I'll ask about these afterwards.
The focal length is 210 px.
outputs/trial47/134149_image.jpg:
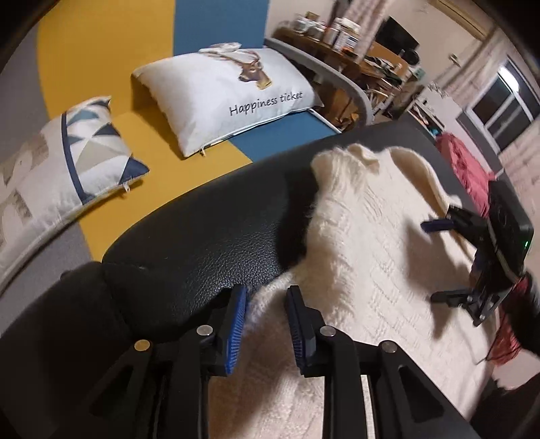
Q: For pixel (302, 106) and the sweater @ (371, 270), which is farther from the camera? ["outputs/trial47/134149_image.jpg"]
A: I think pixel (302, 106).
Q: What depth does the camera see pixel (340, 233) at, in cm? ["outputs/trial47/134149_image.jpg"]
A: I'd say 13.0 centimetres.
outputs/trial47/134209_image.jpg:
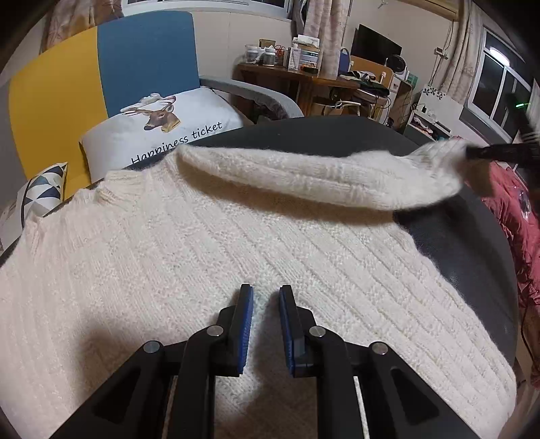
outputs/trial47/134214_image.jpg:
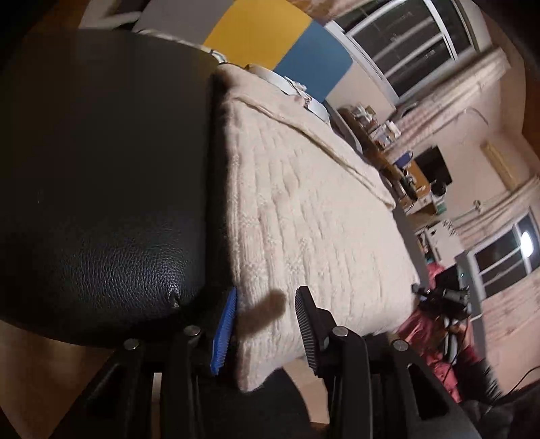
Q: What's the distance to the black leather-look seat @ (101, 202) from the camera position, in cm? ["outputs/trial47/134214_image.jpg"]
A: The camera is 8.7 centimetres from the black leather-look seat @ (101, 202).
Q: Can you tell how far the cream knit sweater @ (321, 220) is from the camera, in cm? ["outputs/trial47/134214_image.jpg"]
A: 18.7 centimetres from the camera.
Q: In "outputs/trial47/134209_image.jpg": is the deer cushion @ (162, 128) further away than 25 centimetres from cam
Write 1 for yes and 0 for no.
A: 1
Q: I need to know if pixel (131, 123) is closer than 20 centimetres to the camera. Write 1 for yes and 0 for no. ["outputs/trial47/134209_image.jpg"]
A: 0
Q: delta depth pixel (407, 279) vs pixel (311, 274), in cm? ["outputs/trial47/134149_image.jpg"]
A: Around 3.5 centimetres deeper.
